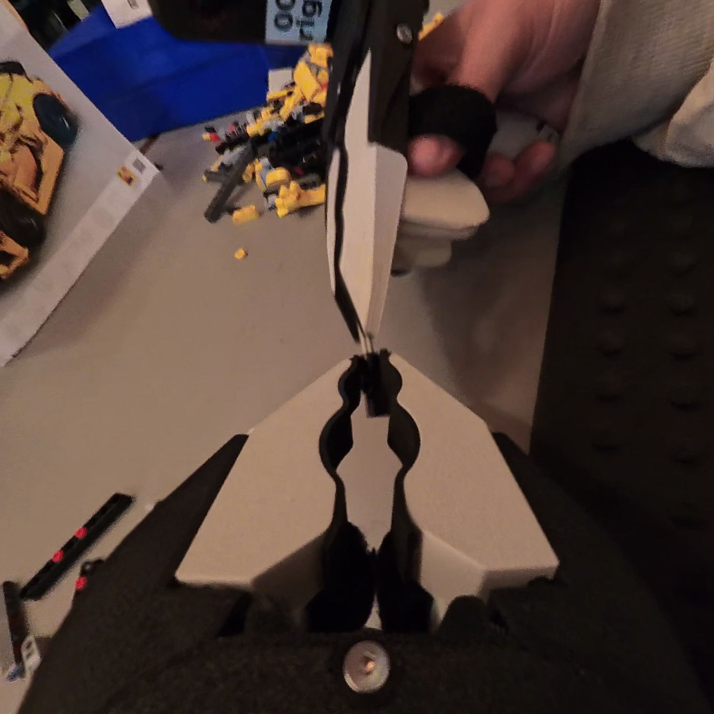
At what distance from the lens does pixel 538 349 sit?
186 millimetres

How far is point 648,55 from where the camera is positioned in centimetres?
17.0

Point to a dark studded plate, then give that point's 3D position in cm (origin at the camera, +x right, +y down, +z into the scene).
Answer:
(690, 384), at (12.3, 1.1, 13.5)

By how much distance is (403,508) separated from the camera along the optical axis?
74 millimetres

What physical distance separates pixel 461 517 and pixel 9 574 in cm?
29.6

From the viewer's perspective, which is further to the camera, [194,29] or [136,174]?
[136,174]

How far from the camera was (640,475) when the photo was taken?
12.6 cm

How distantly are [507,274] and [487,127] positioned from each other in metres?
0.084

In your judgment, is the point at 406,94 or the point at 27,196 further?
the point at 27,196

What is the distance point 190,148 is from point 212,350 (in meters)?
0.314

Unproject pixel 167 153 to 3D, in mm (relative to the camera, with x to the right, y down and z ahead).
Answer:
(-213, -226, 487)

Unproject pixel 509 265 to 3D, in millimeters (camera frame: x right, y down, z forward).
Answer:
(87, -49, 220)

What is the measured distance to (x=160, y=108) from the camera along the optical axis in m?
0.528

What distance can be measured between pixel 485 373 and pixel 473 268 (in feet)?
0.231

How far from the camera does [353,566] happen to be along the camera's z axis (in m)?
0.161

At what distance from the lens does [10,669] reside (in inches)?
7.40

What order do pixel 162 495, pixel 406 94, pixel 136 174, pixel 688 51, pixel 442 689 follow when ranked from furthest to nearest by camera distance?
1. pixel 136 174
2. pixel 162 495
3. pixel 688 51
4. pixel 406 94
5. pixel 442 689

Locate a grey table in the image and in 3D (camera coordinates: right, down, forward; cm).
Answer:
(172,333), at (-13.4, -1.4, 30.0)

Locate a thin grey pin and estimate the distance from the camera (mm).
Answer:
[370,345], 147 mm

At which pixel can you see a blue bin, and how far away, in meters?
[162,77], 0.491 meters

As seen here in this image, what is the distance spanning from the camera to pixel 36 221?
1.270 ft
